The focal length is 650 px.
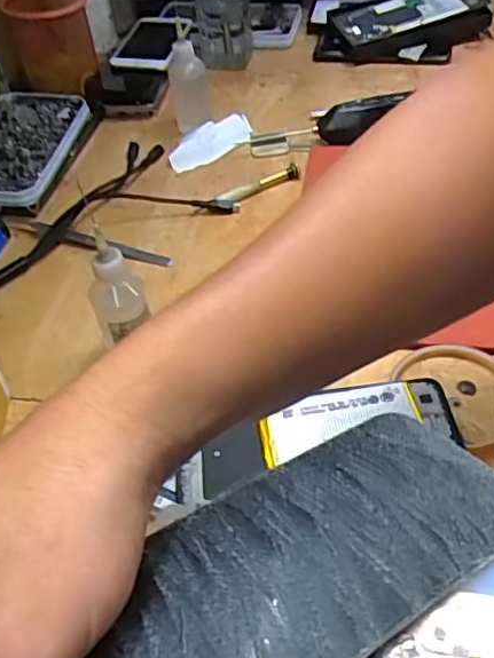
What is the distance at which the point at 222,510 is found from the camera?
0.729ft

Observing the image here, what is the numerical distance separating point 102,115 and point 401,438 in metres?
0.535

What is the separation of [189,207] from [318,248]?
352 millimetres

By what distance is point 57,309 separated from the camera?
0.491 metres

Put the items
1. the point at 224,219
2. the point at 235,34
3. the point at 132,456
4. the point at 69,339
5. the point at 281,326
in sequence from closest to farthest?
the point at 132,456 < the point at 281,326 < the point at 69,339 < the point at 224,219 < the point at 235,34

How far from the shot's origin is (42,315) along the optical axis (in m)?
0.489

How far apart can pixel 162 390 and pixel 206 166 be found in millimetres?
447

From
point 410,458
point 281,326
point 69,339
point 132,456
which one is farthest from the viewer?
point 69,339

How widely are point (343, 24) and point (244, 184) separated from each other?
11.38 inches

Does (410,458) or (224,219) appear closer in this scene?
(410,458)

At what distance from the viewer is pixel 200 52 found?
773mm

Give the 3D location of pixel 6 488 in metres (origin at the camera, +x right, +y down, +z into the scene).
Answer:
(-0.063, 0.042, 0.171)

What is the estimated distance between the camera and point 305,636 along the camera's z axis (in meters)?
0.181

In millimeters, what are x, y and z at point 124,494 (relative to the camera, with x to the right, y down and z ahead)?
(-35, 47, 184)

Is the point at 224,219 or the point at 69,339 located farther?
the point at 224,219

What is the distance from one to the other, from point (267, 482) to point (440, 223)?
0.114 meters

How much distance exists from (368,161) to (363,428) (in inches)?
4.10

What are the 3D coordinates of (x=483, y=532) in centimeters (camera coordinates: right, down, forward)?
(7.8, 6.7, 20.9)

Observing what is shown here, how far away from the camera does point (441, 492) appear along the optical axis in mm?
225

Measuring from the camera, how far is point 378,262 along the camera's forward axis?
0.759 feet

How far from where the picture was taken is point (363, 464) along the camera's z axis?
241 mm

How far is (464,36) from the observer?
2.442 feet

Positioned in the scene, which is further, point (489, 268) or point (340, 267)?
point (489, 268)
